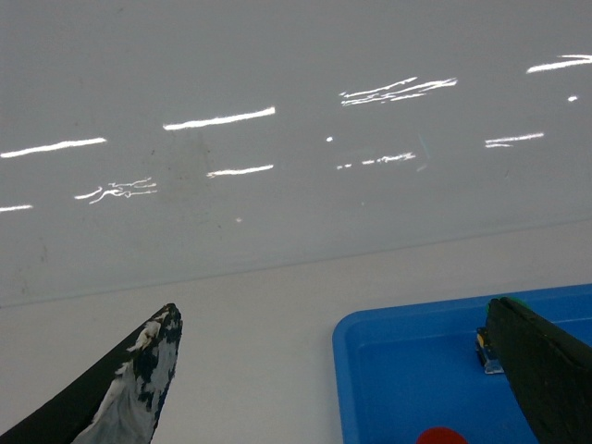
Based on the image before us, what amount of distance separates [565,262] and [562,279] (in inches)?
1.41

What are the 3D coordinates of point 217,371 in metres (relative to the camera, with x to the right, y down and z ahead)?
(-0.091, 0.158, 0.405)

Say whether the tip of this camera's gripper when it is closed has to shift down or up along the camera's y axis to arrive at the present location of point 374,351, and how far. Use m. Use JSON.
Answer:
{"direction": "down", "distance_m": 0.108}

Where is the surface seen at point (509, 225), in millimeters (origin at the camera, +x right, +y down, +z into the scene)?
(303, -2, 536)

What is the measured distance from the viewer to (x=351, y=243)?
0.54m

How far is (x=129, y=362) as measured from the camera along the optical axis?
2.91 inches

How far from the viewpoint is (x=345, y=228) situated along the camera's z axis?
537mm

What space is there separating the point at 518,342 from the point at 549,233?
0.52m

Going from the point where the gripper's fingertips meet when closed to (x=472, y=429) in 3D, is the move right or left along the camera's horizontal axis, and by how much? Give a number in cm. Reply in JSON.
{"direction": "right", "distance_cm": 13.8}

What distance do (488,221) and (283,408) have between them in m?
0.39

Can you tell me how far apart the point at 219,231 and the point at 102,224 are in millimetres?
169

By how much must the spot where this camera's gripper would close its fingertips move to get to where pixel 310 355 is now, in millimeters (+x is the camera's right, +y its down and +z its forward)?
(1, 117, 300)

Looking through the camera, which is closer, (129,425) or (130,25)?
(129,425)

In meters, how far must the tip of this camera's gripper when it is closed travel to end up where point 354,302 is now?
0.37

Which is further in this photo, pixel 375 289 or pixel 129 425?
pixel 375 289

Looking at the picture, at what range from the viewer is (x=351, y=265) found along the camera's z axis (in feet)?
1.70

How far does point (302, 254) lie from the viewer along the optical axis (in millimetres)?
545

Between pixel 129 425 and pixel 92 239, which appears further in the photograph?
pixel 92 239

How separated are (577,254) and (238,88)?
1.606 feet

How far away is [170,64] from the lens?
482mm

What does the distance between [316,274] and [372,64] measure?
288 mm

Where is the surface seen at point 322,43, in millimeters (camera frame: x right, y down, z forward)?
(28, -235, 474)

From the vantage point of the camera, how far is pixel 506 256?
0.49 metres

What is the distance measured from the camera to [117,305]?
521mm

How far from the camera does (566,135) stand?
50.9 centimetres
